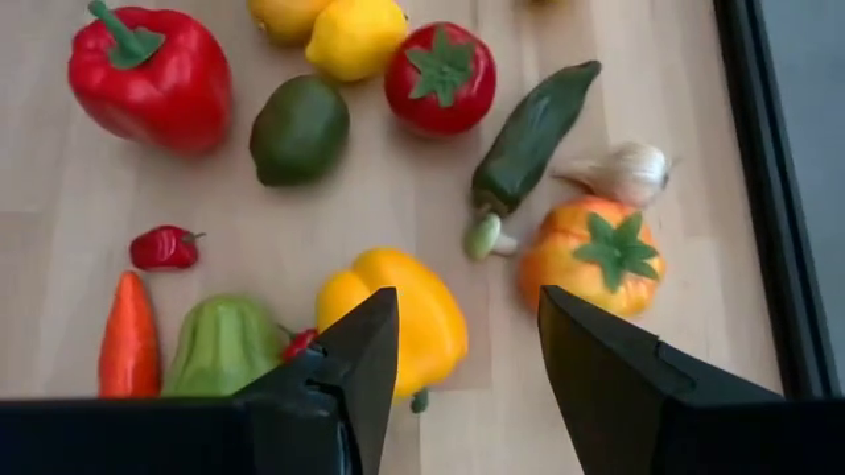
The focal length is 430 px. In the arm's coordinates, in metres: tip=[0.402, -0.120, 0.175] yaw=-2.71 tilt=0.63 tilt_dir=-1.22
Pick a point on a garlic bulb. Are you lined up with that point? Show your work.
Garlic bulb: pixel (621, 172)
Spot straight below the gripper: (428, 332)
Gap right in the image ~ 0.124 m
Gap up in the image ~ 0.102 m
Image right, in the arm's axes = (cos(yaw), sin(yaw)) = (cos(-2.71), sin(-2.71)) = (-0.908, -0.418)
Image up, in the arm's axes = (-sin(yaw), cos(yaw)) = (0.418, -0.908)
Move = gap right * image right + gap up * image up = 0.124 * (-0.908, -0.418) + 0.102 * (0.418, -0.908) = (-0.070, -0.144) m
New position = tip + move = (0.402, -0.120) + (-0.070, -0.144) = (0.332, -0.264) m
Length of the move = sqrt((-0.070)**2 + (-0.144)**2) = 0.160 m
Lined up (within 0.02 m)? 0.160 >= 0.02, so no
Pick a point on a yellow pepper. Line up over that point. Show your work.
Yellow pepper: pixel (429, 323)
Spot straight below the gripper: (428, 332)
Gap right in the image ~ 0.000 m
Gap up in the image ~ 0.004 m
Image right, in the arm's axes = (cos(yaw), sin(yaw)) = (cos(-2.71), sin(-2.71)) = (-0.908, -0.418)
Image up, in the arm's axes = (-sin(yaw), cos(yaw)) = (0.418, -0.908)
Move = gap right * image right + gap up * image up = 0.000 * (-0.908, -0.418) + 0.004 * (0.418, -0.908) = (0.002, -0.004) m
New position = tip + move = (0.402, -0.120) + (0.002, -0.004) = (0.404, -0.124) m
Length of the move = sqrt(0.002**2 + (-0.004)**2) = 0.004 m
Lined up to begin with (within 0.02 m)? 0.004 < 0.02, so yes
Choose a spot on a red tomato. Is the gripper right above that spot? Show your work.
Red tomato: pixel (442, 77)
Spot straight below the gripper: (428, 332)
Gap right in the image ~ 0.007 m
Gap up in the image ~ 0.145 m
Image right, in the arm's axes = (cos(yaw), sin(yaw)) = (cos(-2.71), sin(-2.71)) = (-0.908, -0.418)
Image up, in the arm's axes = (-sin(yaw), cos(yaw)) = (0.418, -0.908)
Move = gap right * image right + gap up * image up = 0.007 * (-0.908, -0.418) + 0.145 * (0.418, -0.908) = (0.054, -0.135) m
New position = tip + move = (0.402, -0.120) + (0.054, -0.135) = (0.456, -0.255) m
Length of the move = sqrt(0.054**2 + (-0.135)**2) = 0.145 m
Lined up (within 0.02 m)? 0.145 >= 0.02, so no
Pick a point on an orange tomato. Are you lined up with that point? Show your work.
Orange tomato: pixel (590, 253)
Spot straight below the gripper: (428, 332)
Gap right in the image ~ 0.088 m
Gap up in the image ~ 0.042 m
Image right, in the arm's axes = (cos(yaw), sin(yaw)) = (cos(-2.71), sin(-2.71)) = (-0.908, -0.418)
Image up, in the arm's axes = (-sin(yaw), cos(yaw)) = (0.418, -0.908)
Move = gap right * image right + gap up * image up = 0.088 * (-0.908, -0.418) + 0.042 * (0.418, -0.908) = (-0.062, -0.075) m
New position = tip + move = (0.402, -0.120) + (-0.062, -0.075) = (0.340, -0.195) m
Length of the move = sqrt((-0.062)**2 + (-0.075)**2) = 0.097 m
Lined up (within 0.02 m)? 0.097 >= 0.02, so no
